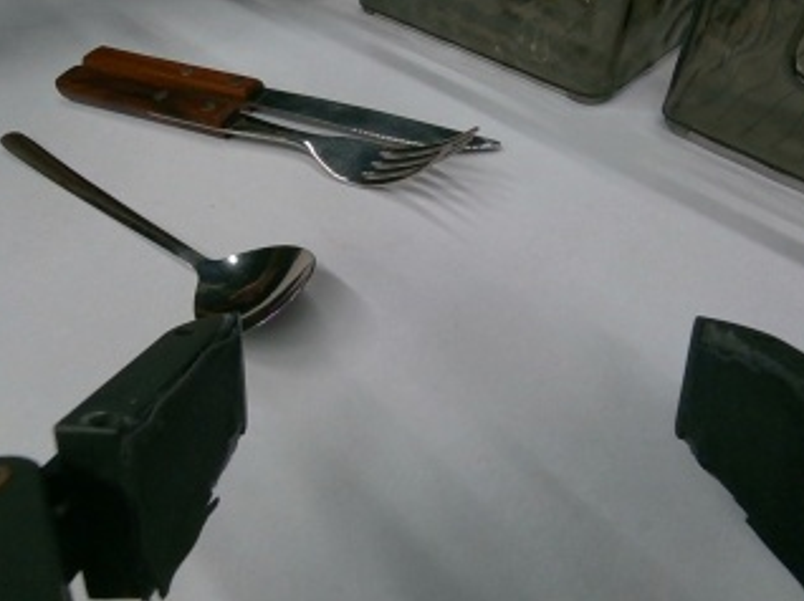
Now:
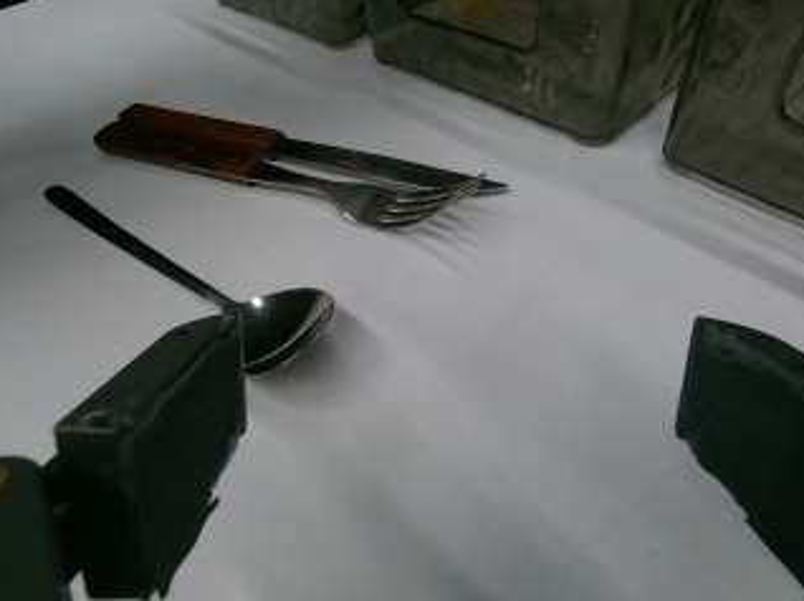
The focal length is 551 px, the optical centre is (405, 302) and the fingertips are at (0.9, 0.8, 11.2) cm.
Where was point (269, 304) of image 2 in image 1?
[245, 261]
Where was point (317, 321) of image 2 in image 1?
[296, 280]
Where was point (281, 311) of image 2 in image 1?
[259, 269]
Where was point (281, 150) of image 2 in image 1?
[259, 100]
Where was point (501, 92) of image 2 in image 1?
[495, 45]
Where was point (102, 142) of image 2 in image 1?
[64, 87]
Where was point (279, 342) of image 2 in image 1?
[256, 301]
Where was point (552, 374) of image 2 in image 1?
[545, 343]
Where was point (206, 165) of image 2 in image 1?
[178, 114]
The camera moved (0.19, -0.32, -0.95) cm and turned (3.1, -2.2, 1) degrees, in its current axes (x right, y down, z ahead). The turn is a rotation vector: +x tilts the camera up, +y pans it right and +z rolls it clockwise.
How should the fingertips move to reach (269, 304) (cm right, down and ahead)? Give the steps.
Same point in image 1: (245, 261)
Lens distortion: small
Without the rotation = (245, 261) rotated by (-3.1, 2.2, -1) degrees = (268, 294)
Disparity in y = 294 - 304 = -10 px
Pixels from centre = 294 - 302 = -8 px
Depth = (focal length × move down - pixels from centre × move ahead) / disparity = (551 × (-0.32) - (-8) × (-0.95)) / (-10) = (-176.32 - 7.6) / (-10) = -183.92 / (-10) = 18.4 cm
Right of the camera = (x - centre x) × depth / focal length = (269 - 405) × 18.4 / 551 = -4.5 cm
Down from the camera = (y - centre y) × depth / focal length = (304 - 302) × 18.4 / 551 = 0.1 cm
From the fingertips = (right, down, depth) - fingertips = (-4.5, 0.1, 18.4) - (0.9, 0.8, 11.2) = (-5.4, -0.7, 7.2) cm
Is that point where the fingertips would close? no
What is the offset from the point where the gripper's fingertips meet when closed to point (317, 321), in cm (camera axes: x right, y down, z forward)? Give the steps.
Same point in image 1: (296, 280)
Lens distortion: small
Without the rotation = (296, 280) rotated by (-3.1, 2.2, -1) degrees = (318, 312)
Disparity in y = 312 - 321 = -9 px, too small to triangulate
Depth by eye ≈ 16.1 cm
Right of the camera = (x - centre x) × depth / focal length = (317 - 405) × 16.1 / 551 = -2.6 cm
Down from the camera = (y - centre y) × depth / focal length = (321 - 302) × 16.1 / 551 = 0.6 cm
From the fingertips = (right, down, depth) - fingertips = (-2.6, 0.6, 16.1) - (0.9, 0.8, 11.2) = (-3.5, -0.2, 4.9) cm
Is that point where the fingertips would close? no
